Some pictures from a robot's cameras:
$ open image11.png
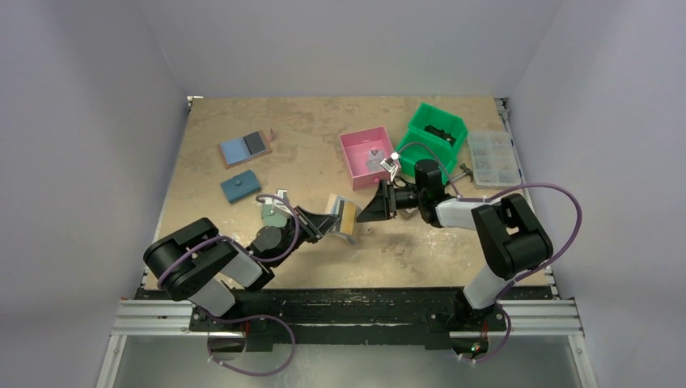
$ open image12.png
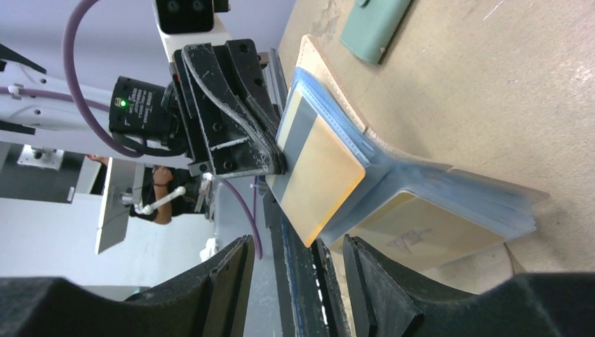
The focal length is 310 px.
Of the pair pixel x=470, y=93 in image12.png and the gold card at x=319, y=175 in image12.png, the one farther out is pixel x=470, y=93 in image12.png.
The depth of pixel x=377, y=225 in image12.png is 15.5cm.
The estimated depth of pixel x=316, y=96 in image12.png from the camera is 13.7cm.
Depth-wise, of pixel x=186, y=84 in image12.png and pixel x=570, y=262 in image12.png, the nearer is pixel x=570, y=262 in image12.png.
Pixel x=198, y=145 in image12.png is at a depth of 24.3cm.
